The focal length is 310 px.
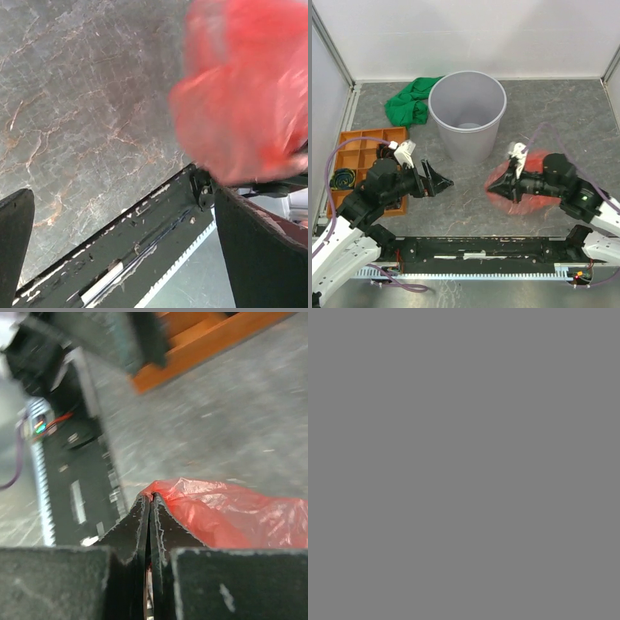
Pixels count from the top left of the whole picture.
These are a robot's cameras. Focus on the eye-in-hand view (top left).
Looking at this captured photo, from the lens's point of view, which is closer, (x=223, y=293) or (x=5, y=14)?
(x=5, y=14)

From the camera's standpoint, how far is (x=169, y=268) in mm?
468

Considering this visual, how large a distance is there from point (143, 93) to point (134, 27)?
9.3 centimetres

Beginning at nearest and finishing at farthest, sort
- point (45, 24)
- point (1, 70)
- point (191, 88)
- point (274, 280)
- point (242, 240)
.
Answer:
1. point (274, 280)
2. point (242, 240)
3. point (191, 88)
4. point (1, 70)
5. point (45, 24)

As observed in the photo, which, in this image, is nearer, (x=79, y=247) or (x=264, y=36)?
(x=264, y=36)

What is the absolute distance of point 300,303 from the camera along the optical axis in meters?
0.079

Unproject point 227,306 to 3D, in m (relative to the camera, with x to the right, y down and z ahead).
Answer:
(0.136, 0.284, 0.594)

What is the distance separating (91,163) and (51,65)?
120 mm

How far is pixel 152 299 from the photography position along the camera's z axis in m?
0.435

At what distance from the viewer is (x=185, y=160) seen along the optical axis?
51.9 cm

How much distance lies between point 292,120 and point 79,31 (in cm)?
26.3

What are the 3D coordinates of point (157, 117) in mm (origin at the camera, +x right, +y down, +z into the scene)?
(4, -54, 470)

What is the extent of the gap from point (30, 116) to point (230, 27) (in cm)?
20.6

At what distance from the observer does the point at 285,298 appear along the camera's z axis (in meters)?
0.086

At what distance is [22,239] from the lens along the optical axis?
12.8 cm

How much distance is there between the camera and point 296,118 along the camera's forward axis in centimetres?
22.1

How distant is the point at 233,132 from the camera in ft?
0.781
